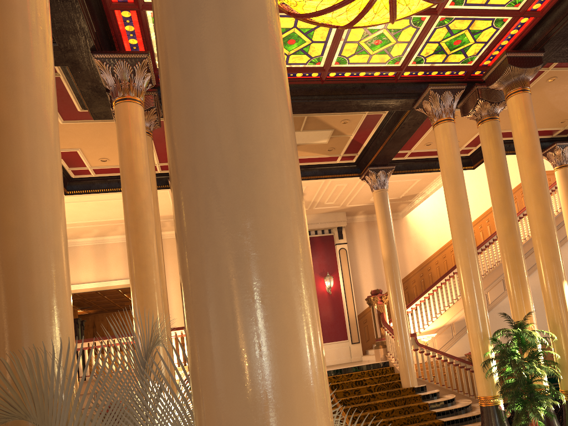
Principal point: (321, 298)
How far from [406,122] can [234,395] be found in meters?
8.70

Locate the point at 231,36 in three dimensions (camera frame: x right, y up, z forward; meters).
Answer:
(-0.23, 0.65, 1.19)

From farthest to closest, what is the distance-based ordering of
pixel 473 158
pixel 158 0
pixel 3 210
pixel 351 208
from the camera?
pixel 351 208, pixel 473 158, pixel 3 210, pixel 158 0

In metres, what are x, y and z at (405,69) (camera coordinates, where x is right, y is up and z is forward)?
(1.26, 3.61, 7.60)

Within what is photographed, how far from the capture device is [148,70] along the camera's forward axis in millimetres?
6111

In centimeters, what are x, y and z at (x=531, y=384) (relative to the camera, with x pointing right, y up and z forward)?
(294, -119, 673)

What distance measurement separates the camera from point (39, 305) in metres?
1.80

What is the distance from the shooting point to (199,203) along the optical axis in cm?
115

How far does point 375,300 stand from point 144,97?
7.12 meters

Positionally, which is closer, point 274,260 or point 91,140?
point 274,260

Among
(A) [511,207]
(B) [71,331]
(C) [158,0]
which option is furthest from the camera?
(A) [511,207]

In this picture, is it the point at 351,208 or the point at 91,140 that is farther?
the point at 351,208

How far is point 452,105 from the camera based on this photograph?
7.84 m

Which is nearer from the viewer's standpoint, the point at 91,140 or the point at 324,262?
the point at 91,140

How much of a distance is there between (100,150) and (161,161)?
1.20 metres

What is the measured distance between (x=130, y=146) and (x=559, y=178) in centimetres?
949

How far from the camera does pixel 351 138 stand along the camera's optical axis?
9.88 metres

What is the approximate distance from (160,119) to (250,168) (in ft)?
22.8

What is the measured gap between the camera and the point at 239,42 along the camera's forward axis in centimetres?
120

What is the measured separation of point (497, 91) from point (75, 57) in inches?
246

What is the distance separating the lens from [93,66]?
606 cm

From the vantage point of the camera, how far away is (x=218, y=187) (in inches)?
45.0

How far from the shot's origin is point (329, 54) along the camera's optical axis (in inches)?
273
